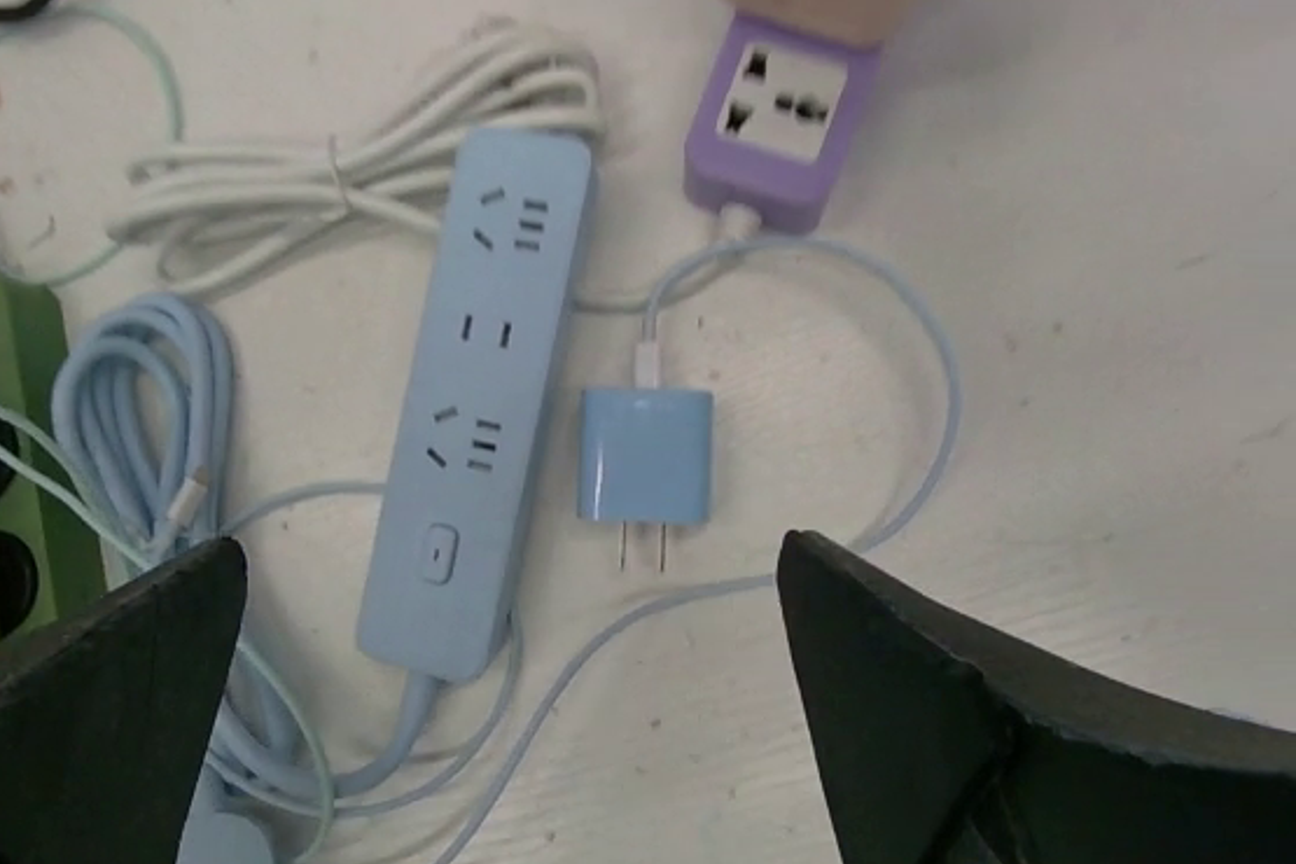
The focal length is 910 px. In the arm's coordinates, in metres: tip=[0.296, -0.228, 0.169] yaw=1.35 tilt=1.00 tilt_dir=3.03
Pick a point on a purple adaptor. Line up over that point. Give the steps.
Purple adaptor: pixel (783, 110)
Going straight down, the gripper lands at: (615, 541)
Offset right in the picture ≈ 0.058 m
Offset up in the picture ≈ 0.135 m
Picture right, in the arm's axes = (cos(yaw), sin(yaw)) = (cos(1.35), sin(1.35)) = (0.219, 0.976)
Picture up, in the arm's axes = (-sin(yaw), cos(yaw)) = (-0.976, 0.219)
Move = offset right × picture right + offset up × picture up = 0.058 × (0.219, 0.976) + 0.135 × (-0.976, 0.219) = (-0.119, 0.086) m
New position = tip + move = (0.296, -0.228) + (-0.119, 0.086) = (0.177, -0.142) m
Length of the move = √((-0.119)² + 0.086²) = 0.147 m
Lined up to begin with (within 0.02 m)? 0.147 ≥ 0.02, so no
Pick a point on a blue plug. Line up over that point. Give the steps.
Blue plug: pixel (643, 456)
Going straight down, the gripper lands at: (615, 541)
Offset right in the picture ≈ 0.012 m
Offset up in the picture ≈ 0.026 m
Picture right, in the arm's axes = (cos(yaw), sin(yaw)) = (cos(1.35), sin(1.35)) = (0.219, 0.976)
Picture up, in the arm's axes = (-sin(yaw), cos(yaw)) = (-0.976, 0.219)
Move = offset right × picture right + offset up × picture up = 0.012 × (0.219, 0.976) + 0.026 × (-0.976, 0.219) = (-0.023, 0.017) m
New position = tip + move = (0.296, -0.228) + (-0.023, 0.017) = (0.273, -0.211) m
Length of the move = √((-0.023)² + 0.017²) = 0.029 m
Lined up to begin with (within 0.02 m)? 0.029 ≥ 0.02, so no
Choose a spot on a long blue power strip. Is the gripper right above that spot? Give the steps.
Long blue power strip: pixel (479, 414)
Going straight down, the gripper lands at: (615, 541)
Offset right in the picture ≈ -0.039 m
Offset up in the picture ≈ 0.040 m
Picture right, in the arm's axes = (cos(yaw), sin(yaw)) = (cos(1.35), sin(1.35)) = (0.219, 0.976)
Picture up, in the arm's axes = (-sin(yaw), cos(yaw)) = (-0.976, 0.219)
Move = offset right × picture right + offset up × picture up = -0.039 × (0.219, 0.976) + 0.040 × (-0.976, 0.219) = (-0.048, -0.029) m
New position = tip + move = (0.296, -0.228) + (-0.048, -0.029) = (0.248, -0.257) m
Length of the move = √((-0.048)² + (-0.029)²) = 0.056 m
Lined up (within 0.02 m)? 0.056 ≥ 0.02, so no
